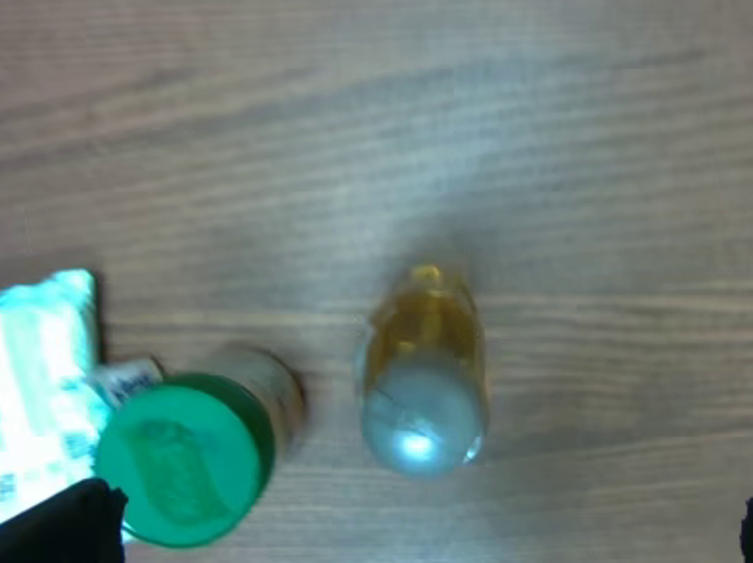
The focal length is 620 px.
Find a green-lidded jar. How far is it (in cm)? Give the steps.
Pixel: (196, 441)
Opposite edges: (169, 378), (245, 516)
Apparent size = √((245 − 169)² + (516 − 378)²) = 158 px
True size ≈ 6.1 cm
Distance = focal length × true size / apparent size = 620 × 6.1 / 158 = 23.9 cm
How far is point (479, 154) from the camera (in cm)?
31.3
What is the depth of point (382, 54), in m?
0.308
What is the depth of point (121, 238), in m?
0.314
